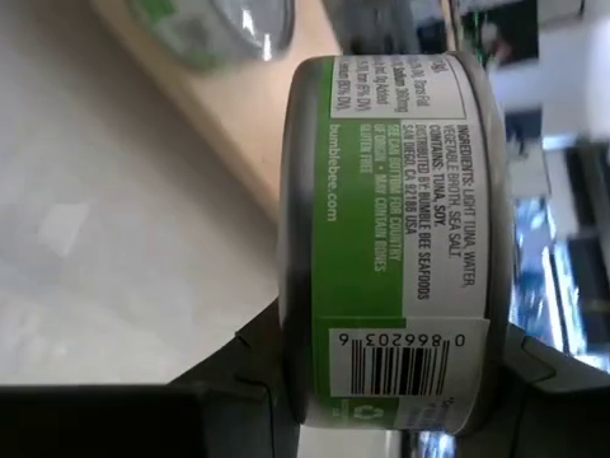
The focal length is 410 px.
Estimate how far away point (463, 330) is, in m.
0.065
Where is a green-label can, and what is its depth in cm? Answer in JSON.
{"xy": [393, 229], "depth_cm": 6.5}
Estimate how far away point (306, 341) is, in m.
0.068
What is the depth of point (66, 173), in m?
0.173
